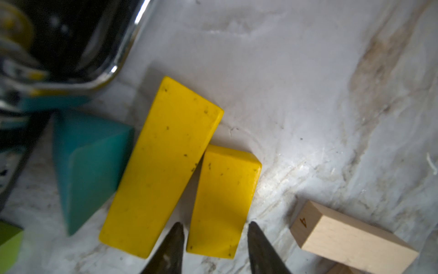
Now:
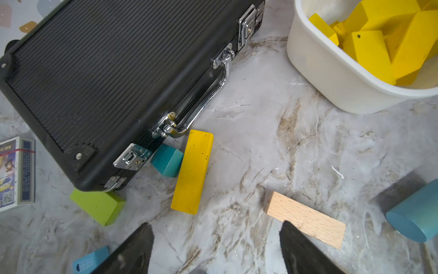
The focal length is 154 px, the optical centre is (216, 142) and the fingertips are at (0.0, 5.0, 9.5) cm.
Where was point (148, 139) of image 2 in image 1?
out of view
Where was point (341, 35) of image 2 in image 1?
out of view
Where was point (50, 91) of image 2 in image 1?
out of view
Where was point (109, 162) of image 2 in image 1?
out of view
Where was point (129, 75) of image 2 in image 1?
out of view
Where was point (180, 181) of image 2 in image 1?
[121, 201]
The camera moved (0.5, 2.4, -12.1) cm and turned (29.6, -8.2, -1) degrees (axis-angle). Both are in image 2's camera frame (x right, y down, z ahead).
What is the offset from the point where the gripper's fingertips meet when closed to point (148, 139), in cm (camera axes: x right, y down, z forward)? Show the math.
Match in image 1: out of view, so can't triangulate
Estimated depth ≈ 16.8 cm
Right of the camera = (x - centre x) * depth / focal length = (148 - 216) * 16.8 / 154 = -7.4 cm
Down from the camera = (y - centre y) * depth / focal length = (139 - 142) * 16.8 / 154 = -0.3 cm
From the fingertips = (right, down, depth) - fingertips = (-7.4, -0.3, 16.8) - (0.0, 5.0, 9.5) = (-7.4, -5.3, 7.3) cm
Is that point where the fingertips would close? no
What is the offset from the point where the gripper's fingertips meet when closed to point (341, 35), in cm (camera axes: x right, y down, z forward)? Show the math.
Match in image 1: out of view, so can't triangulate
Estimated depth ≈ 17.7 cm
Right of the camera ≈ 14.5 cm
Down from the camera ≈ -11.6 cm
From the fingertips = (right, down, depth) - fingertips = (14.5, -11.6, 17.7) - (0.0, 5.0, 9.5) = (14.5, -16.6, 8.2) cm
Is that point where the fingertips would close? no
